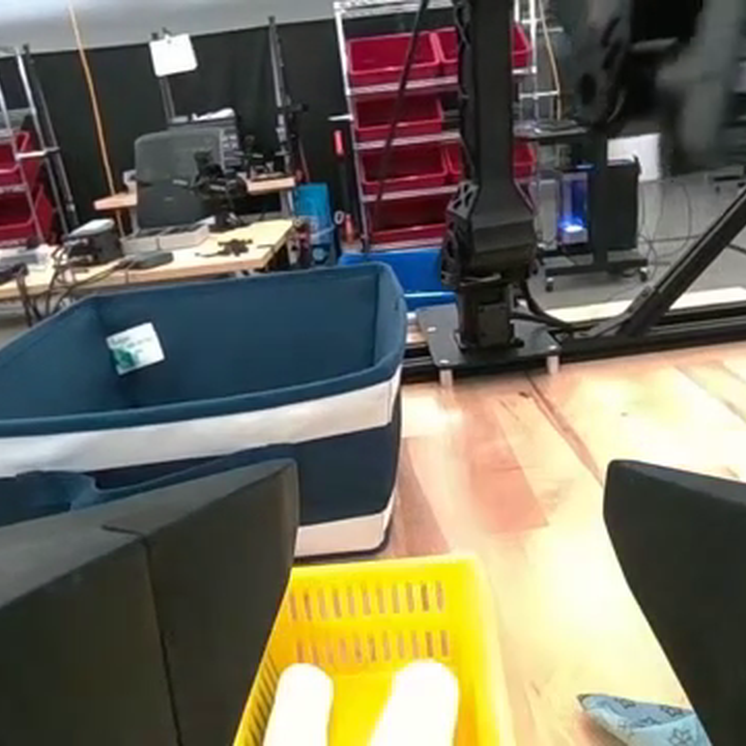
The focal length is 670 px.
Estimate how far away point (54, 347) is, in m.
0.533
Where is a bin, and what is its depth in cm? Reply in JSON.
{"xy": [237, 405], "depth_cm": 34.3}
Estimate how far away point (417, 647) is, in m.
0.325
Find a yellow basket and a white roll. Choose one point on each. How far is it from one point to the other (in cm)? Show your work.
Yellow basket: pixel (376, 614), depth ≈ 32.3 cm
White roll: pixel (429, 695), depth ≈ 27.8 cm
Gap in the image plane ≈ 3.0 cm
Depth gap = 32.3 - 27.8 = 4.5 cm
Distance = √(gap in the image plane² + depth gap²) = √(3.0² + 4.5²) = 5.4 cm
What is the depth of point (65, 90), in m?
3.791
